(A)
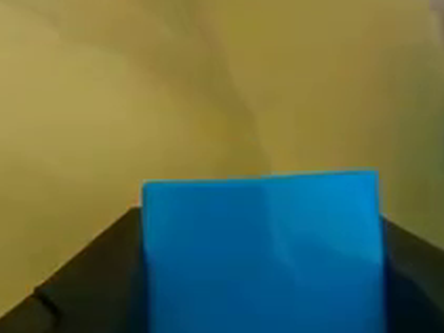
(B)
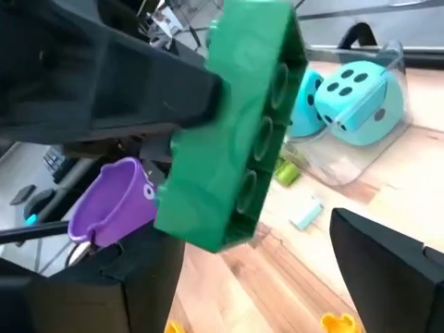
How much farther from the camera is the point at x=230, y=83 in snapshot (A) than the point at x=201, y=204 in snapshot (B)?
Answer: 89 mm
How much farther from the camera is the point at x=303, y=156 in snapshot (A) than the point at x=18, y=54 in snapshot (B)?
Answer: 81 mm
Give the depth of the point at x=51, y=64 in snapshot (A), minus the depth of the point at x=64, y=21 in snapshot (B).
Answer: 60 mm
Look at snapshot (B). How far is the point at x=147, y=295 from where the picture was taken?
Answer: 72 mm
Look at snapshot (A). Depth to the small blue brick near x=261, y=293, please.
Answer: 86 mm
